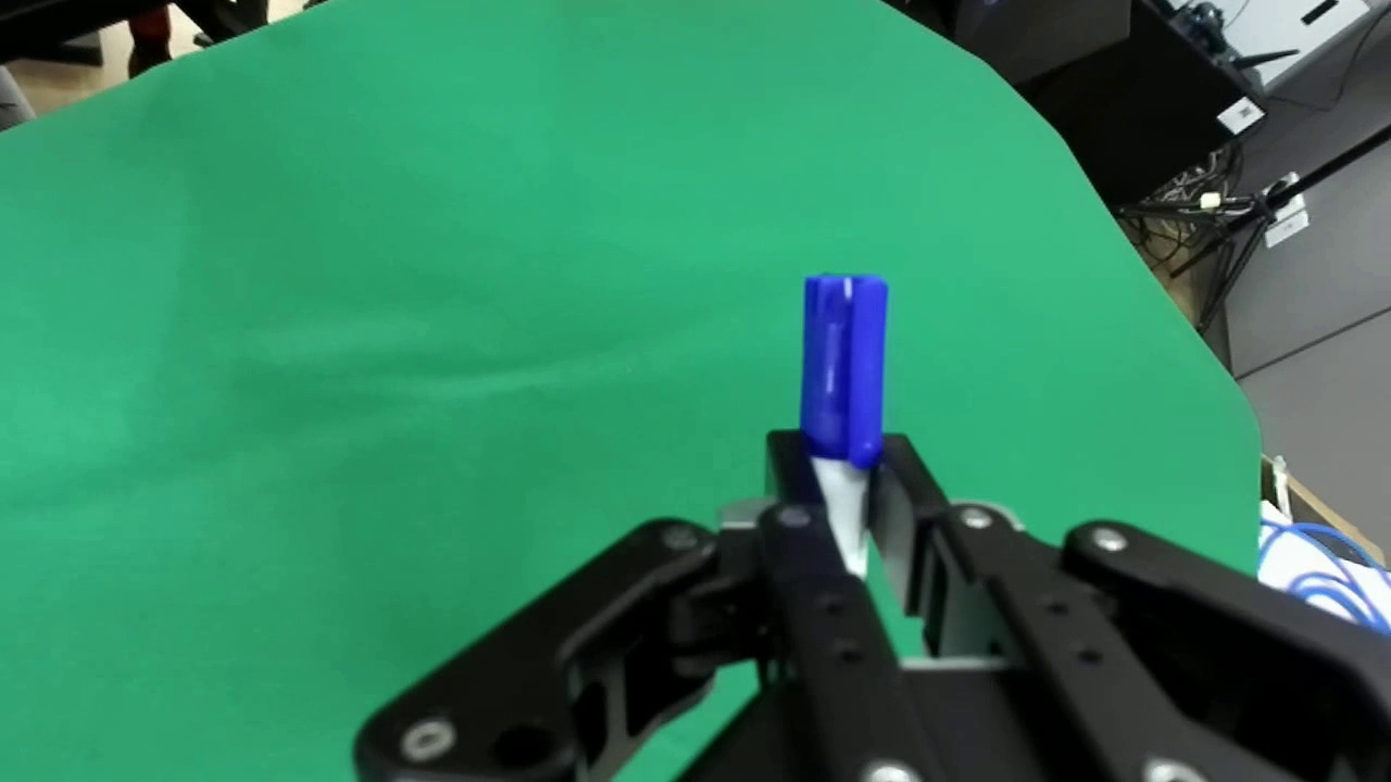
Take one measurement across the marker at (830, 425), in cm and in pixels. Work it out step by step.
True size ≈ 1.6 cm
Edge pixels: (800, 424), (881, 427)
Apparent size = √((881 − 800)² + (427 − 424)²) = 81 px
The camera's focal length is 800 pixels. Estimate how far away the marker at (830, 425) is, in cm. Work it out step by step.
Depth = focal length × true size / apparent size = 800 × 1.6 / 81 = 15.8 cm
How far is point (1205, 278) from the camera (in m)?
2.474
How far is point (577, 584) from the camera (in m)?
0.109
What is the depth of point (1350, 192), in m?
2.174
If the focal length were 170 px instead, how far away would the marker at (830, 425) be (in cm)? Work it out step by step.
Depth = focal length × true size / apparent size = 170 × 1.6 / 81 = 3.4 cm
